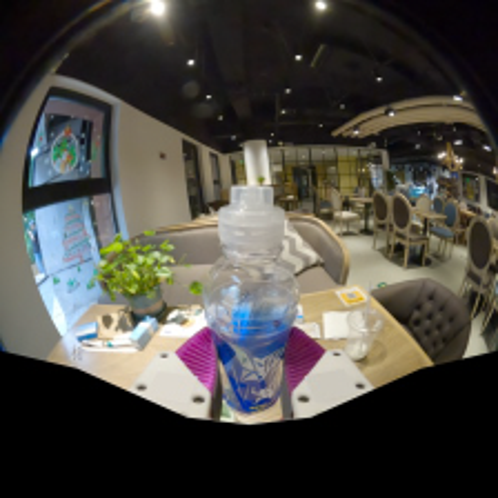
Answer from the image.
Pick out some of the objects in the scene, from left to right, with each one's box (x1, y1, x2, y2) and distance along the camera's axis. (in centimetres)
- green potted plant: [93, 233, 202, 320], 50.1 cm
- blue tissue pack: [129, 318, 158, 349], 46.0 cm
- grey sofa: [140, 213, 349, 305], 159.6 cm
- zigzag patterned pillow: [280, 220, 325, 276], 127.8 cm
- white napkin: [293, 322, 320, 338], 47.6 cm
- white napkin: [322, 311, 349, 340], 48.5 cm
- wooden dining chair: [331, 189, 360, 236], 354.0 cm
- yellow card: [336, 287, 367, 307], 59.2 cm
- clear plastic cup: [345, 307, 382, 360], 33.4 cm
- wooden dining chair: [374, 191, 394, 253], 242.7 cm
- wooden dining chair: [389, 193, 429, 269], 189.0 cm

